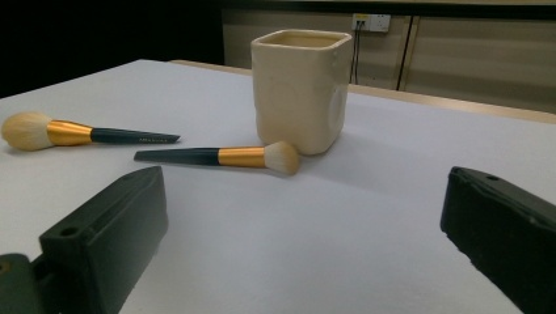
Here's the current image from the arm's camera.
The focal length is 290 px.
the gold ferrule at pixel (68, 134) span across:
2.5 centimeters
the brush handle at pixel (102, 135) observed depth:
32.1 centimeters
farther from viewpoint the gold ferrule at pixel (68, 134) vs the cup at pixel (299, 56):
the gold ferrule
